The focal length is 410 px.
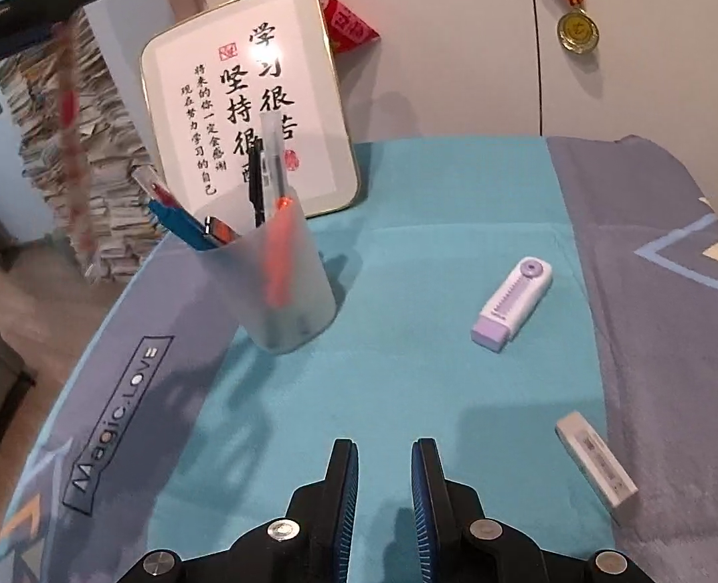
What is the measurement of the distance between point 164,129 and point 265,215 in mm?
216

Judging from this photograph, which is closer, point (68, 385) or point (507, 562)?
point (507, 562)

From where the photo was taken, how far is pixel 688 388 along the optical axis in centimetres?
17.9

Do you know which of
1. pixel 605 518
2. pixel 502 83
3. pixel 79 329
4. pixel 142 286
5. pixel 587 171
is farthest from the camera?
pixel 79 329

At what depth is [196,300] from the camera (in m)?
0.344

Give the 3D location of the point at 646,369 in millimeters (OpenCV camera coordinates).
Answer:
(168, 41, 197)

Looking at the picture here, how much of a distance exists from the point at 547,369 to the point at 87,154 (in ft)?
4.286

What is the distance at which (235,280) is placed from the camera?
0.755 ft

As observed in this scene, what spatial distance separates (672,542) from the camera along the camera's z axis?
12.4 centimetres

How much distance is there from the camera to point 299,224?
23.9cm

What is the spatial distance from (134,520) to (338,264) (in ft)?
0.790

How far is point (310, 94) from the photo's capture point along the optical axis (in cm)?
34.9

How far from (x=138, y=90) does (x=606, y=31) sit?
805 millimetres

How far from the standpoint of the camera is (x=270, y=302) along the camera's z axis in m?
0.247

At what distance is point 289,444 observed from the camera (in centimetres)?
22.3

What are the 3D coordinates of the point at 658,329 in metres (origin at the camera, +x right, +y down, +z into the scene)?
(0.190, 0.018, 0.212)

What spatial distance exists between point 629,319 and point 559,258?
7.2cm

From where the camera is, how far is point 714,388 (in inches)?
6.75

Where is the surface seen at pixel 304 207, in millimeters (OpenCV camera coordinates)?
(-51, -80, 382)

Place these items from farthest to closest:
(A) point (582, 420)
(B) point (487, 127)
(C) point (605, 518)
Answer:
(B) point (487, 127) → (A) point (582, 420) → (C) point (605, 518)

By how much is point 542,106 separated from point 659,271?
0.398 metres

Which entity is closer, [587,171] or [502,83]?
[587,171]
